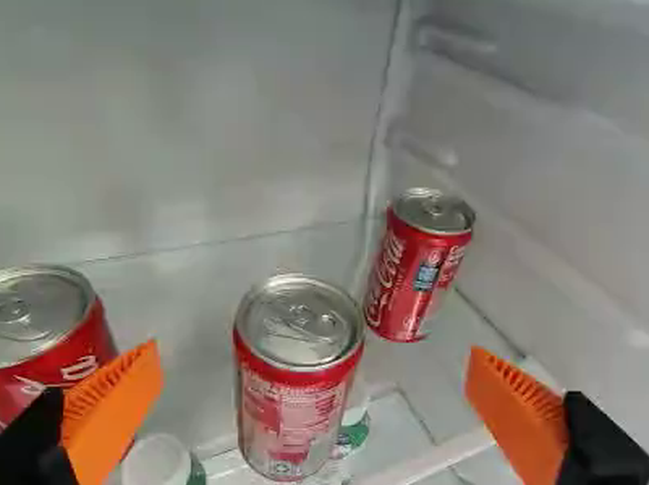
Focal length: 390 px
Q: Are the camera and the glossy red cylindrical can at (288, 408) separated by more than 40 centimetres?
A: No.
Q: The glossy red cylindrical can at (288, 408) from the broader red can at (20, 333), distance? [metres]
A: Close to 0.105 metres.
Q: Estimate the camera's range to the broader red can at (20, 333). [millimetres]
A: I'd estimate 138 millimetres.
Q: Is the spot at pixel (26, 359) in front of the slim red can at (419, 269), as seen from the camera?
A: Yes.
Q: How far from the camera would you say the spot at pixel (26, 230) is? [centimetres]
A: 30.1 centimetres, roughly.
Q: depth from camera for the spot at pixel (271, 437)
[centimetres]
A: I'd estimate 16.8 centimetres.
